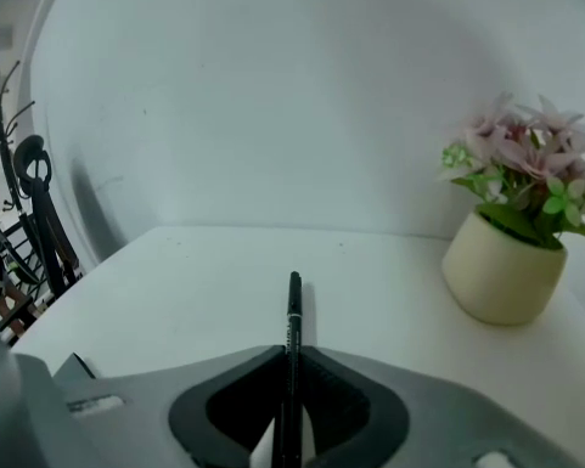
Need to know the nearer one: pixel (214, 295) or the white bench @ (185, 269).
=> Pixel (214, 295)
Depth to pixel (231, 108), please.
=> Around 25.3 centimetres
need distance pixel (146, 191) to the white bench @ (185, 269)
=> Around 31.0 centimetres
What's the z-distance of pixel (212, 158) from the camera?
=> Around 30.0 centimetres
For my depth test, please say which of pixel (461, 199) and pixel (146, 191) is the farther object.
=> Pixel (146, 191)
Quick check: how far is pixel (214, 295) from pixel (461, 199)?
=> Around 34.4 centimetres
